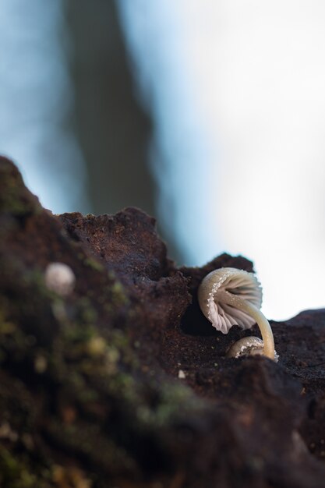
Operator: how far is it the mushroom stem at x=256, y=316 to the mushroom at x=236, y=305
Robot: 5 millimetres
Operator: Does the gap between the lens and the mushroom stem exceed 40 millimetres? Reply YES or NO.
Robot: YES
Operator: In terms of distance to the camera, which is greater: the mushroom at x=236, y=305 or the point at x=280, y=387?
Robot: the mushroom at x=236, y=305
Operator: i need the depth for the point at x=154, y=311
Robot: 75 millimetres
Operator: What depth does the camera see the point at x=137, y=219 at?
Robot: 91 millimetres
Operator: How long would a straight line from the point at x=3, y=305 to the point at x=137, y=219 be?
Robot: 29 millimetres
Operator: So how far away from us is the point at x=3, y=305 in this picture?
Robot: 66 millimetres
